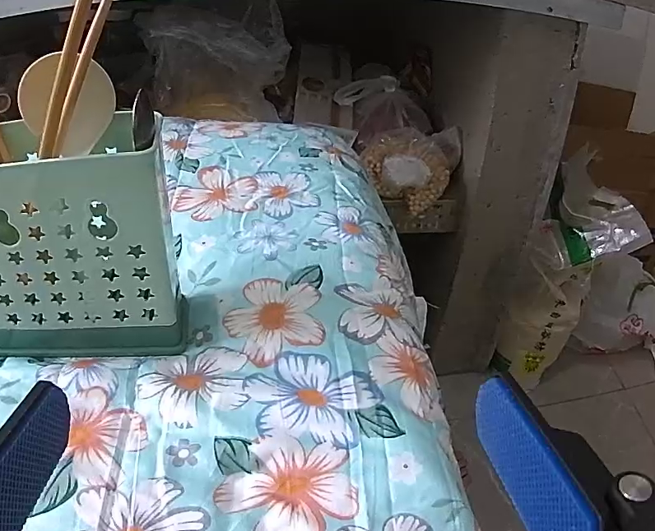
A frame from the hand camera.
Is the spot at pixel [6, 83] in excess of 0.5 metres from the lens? Yes
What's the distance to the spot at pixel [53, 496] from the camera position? Approximately 21.8 centimetres
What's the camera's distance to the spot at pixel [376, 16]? Approximately 94.8 centimetres
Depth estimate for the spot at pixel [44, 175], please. Approximately 22.6 centimetres
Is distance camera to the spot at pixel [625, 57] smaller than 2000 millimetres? Yes
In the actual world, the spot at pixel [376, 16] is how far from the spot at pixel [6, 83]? Approximately 76.4 centimetres
